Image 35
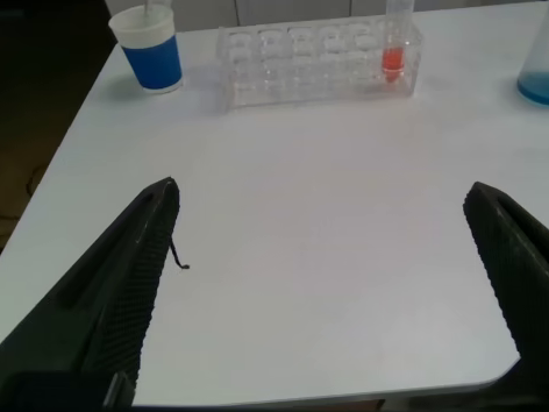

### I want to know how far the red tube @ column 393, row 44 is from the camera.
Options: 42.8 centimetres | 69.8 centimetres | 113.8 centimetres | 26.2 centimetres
42.8 centimetres

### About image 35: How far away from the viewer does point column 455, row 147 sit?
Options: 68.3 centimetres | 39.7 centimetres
39.7 centimetres

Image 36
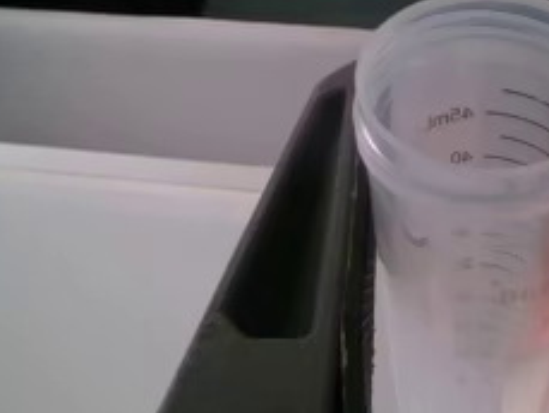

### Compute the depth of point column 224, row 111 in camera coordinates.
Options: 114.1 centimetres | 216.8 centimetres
114.1 centimetres

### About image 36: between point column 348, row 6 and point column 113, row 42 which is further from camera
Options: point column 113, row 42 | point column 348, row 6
point column 348, row 6

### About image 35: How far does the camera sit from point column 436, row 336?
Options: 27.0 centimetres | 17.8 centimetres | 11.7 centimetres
27.0 centimetres

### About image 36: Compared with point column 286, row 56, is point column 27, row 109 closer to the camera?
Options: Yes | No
No

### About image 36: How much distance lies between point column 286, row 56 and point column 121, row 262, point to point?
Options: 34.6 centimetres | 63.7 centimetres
34.6 centimetres

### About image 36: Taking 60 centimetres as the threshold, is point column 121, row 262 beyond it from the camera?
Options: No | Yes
Yes

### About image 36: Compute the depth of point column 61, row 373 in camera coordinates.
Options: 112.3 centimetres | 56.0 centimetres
112.3 centimetres

